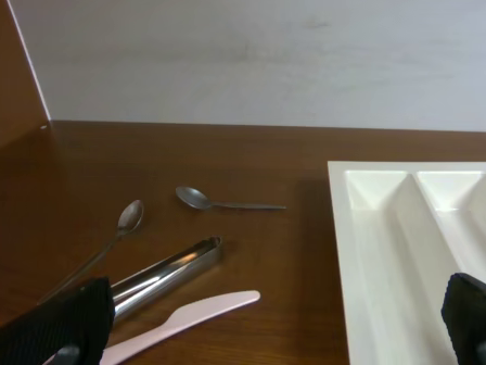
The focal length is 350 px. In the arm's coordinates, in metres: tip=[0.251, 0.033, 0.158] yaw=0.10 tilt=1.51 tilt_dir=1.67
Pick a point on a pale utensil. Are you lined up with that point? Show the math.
Pale utensil: pixel (210, 306)
Where the gripper would land if lowered straight down: below the picture
Offset right in the picture ≈ -0.062 m
Offset up in the picture ≈ 0.134 m
Picture right, in the arm's axes = (cos(yaw), sin(yaw)) = (cos(0.10), sin(0.10)) = (0.995, 0.100)
Picture up, in the arm's axes = (-sin(yaw), cos(yaw)) = (-0.100, 0.995)
Move = offset right × picture right + offset up × picture up = -0.062 × (0.995, 0.100) + 0.134 × (-0.100, 0.995) = (-0.075, 0.127) m
Target = tip + move = (0.251, 0.033) + (-0.075, 0.127) = (0.176, 0.160) m
Length of the move = √((-0.075)² + 0.127²) = 0.147 m
Lined up (within 0.02 m)? 0.147 ≥ 0.02, so no
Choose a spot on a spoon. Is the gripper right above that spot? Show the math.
Spoon: pixel (194, 198)
Where the gripper would land if lowered straight down: below the picture
Offset right in the picture ≈ -0.107 m
Offset up in the picture ≈ 0.284 m
Picture right, in the arm's axes = (cos(yaw), sin(yaw)) = (cos(0.10), sin(0.10)) = (0.995, 0.100)
Picture up, in the arm's axes = (-sin(yaw), cos(yaw)) = (-0.100, 0.995)
Move = offset right × picture right + offset up × picture up = -0.107 × (0.995, 0.100) + 0.284 × (-0.100, 0.995) = (-0.135, 0.272) m
Target = tip + move = (0.251, 0.033) + (-0.135, 0.272) = (0.116, 0.305) m
Length of the move = √((-0.135)² + 0.272²) = 0.304 m
Lined up (within 0.02 m)? 0.304 ≥ 0.02, so no
